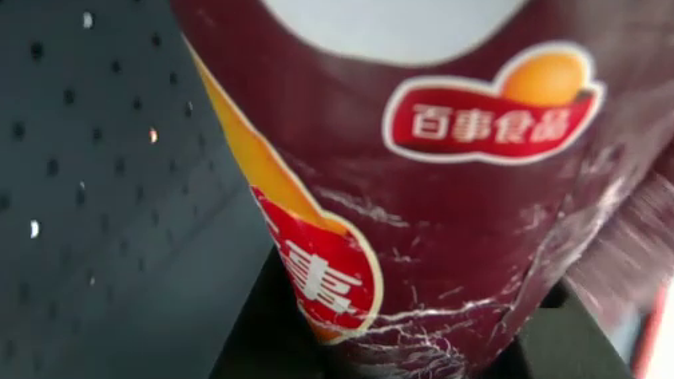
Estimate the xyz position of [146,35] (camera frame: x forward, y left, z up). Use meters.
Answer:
(0.218, 0.091, 0.074)

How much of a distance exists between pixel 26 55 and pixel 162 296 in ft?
0.544

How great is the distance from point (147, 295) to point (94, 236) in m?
0.063

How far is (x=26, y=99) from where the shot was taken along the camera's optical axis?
18.6 centimetres

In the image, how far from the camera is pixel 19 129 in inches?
7.47

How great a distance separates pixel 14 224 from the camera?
0.675ft

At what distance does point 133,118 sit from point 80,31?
0.051 meters

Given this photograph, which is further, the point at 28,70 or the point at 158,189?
the point at 158,189

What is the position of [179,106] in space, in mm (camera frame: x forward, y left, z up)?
(255, 88, 47)

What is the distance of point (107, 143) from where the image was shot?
22.7 cm

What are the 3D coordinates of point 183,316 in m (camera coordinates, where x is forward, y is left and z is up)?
(0.282, 0.096, -0.080)

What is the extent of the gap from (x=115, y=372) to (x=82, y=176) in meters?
0.121

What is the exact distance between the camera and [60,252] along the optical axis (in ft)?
0.765

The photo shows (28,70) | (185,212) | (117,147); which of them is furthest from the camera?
(185,212)

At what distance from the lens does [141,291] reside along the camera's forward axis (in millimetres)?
293

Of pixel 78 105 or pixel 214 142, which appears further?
pixel 214 142

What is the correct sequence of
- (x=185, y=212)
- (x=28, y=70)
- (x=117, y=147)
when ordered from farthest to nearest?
(x=185, y=212)
(x=117, y=147)
(x=28, y=70)

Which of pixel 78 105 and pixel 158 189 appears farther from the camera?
pixel 158 189

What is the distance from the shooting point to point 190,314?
28.3 centimetres

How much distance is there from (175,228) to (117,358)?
0.084 metres

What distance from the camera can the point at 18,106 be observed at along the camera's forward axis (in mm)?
185

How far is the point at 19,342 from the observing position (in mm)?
234
